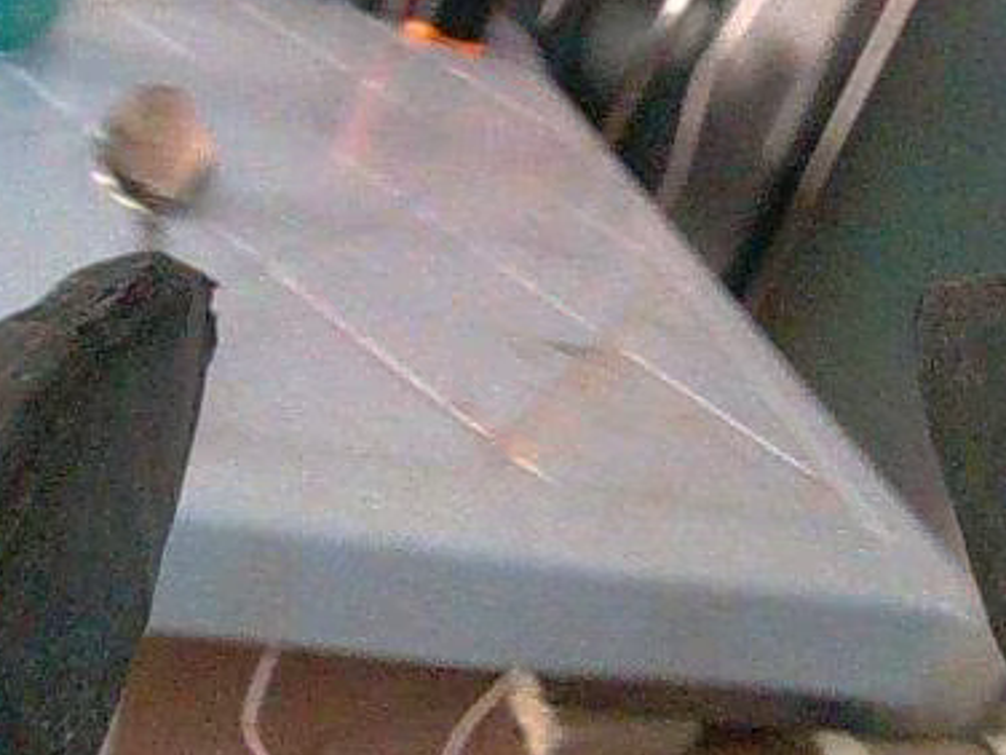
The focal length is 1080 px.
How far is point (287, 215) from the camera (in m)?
0.43
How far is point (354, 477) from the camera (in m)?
0.30
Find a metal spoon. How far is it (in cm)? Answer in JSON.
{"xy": [151, 145], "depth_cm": 40.5}
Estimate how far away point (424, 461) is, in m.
0.32
